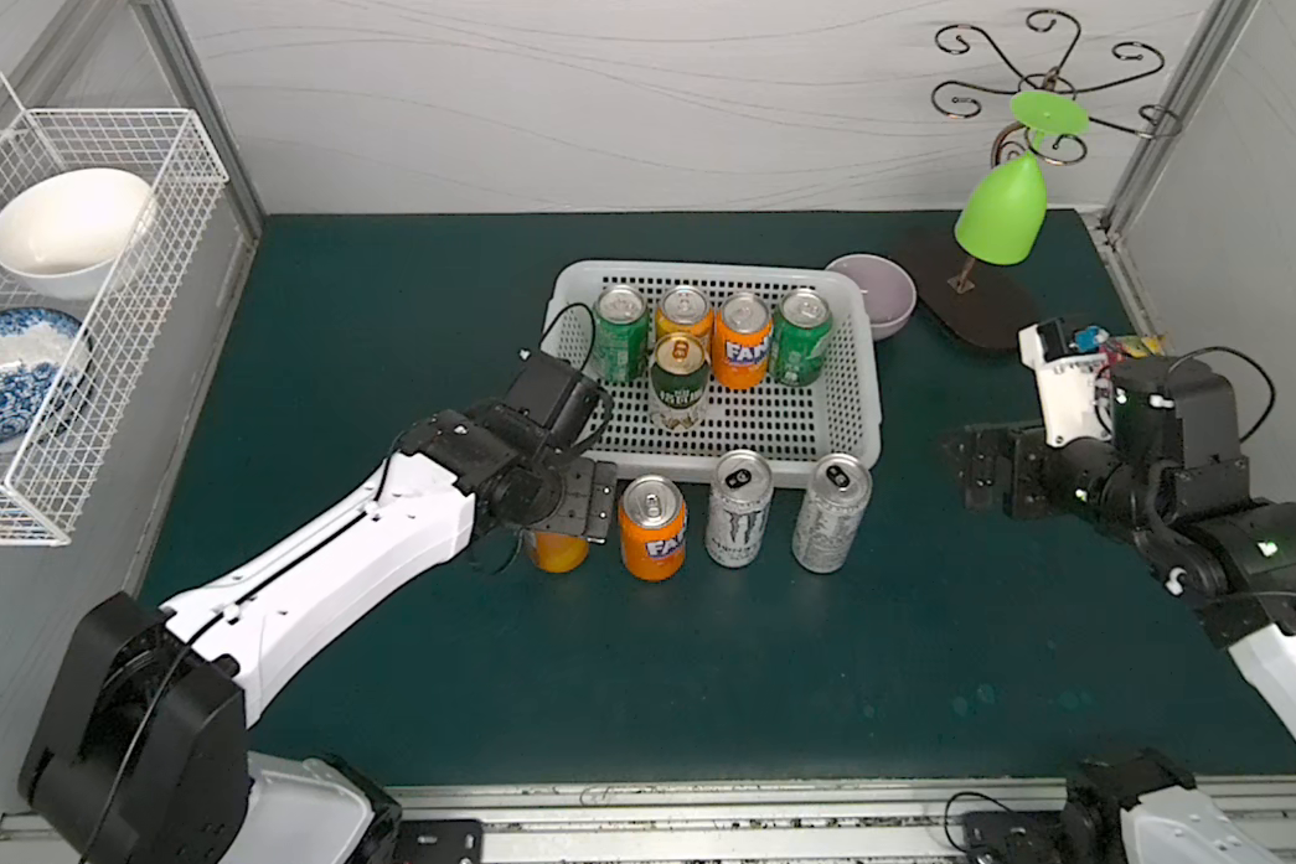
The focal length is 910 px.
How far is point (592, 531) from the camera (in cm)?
77.4
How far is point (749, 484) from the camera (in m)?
0.83
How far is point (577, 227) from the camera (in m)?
1.24
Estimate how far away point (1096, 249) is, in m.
1.23
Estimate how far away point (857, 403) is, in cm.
95.6
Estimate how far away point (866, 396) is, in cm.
94.9
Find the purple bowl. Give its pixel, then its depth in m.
(889, 289), 1.121 m
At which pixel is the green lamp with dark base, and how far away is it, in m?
(975, 289), 1.154 m
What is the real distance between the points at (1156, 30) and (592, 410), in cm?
84.2
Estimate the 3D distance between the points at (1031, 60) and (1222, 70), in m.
0.29
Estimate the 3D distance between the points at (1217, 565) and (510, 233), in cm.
93.3
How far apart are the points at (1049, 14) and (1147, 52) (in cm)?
10.9
